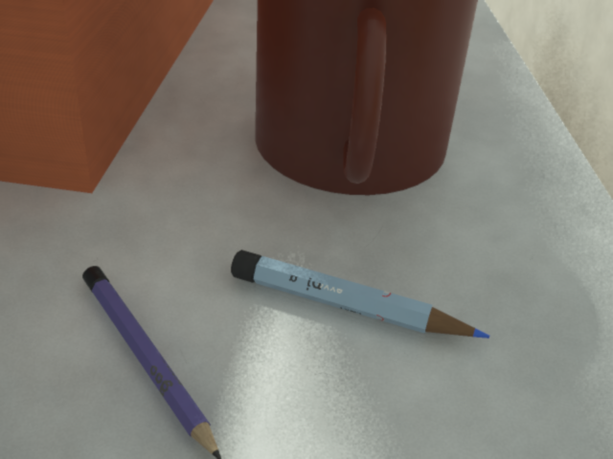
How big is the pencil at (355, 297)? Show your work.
Real span ≈ 9.2 cm
Edge pixels: (232, 262), (488, 336)
Apparent span = √((488 - 232)² + (336 - 262)²) = 266 px
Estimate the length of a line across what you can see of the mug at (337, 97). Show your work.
Real span ≈ 8.5 cm
Edge pixels: (256, 97), (457, 97)
Apparent span = 457 - 256 = 201 px
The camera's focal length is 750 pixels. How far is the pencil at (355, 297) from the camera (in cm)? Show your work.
Depth = focal length · real span / apparent span = 750 · 9.2 / 266 = 25.9 cm
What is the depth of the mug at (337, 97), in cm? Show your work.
Depth = focal length · real span / apparent span = 750 · 8.5 / 201 = 31.7 cm
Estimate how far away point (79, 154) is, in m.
0.298
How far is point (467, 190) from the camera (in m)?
0.326
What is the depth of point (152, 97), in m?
0.374
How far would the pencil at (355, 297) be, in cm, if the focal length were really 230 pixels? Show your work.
Depth = focal length · real span / apparent span = 230 · 9.2 / 266 = 8.0 cm
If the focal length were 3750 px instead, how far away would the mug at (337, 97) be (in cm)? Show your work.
Depth = focal length · real span / apparent span = 3750 · 8.5 / 201 = 158.6 cm
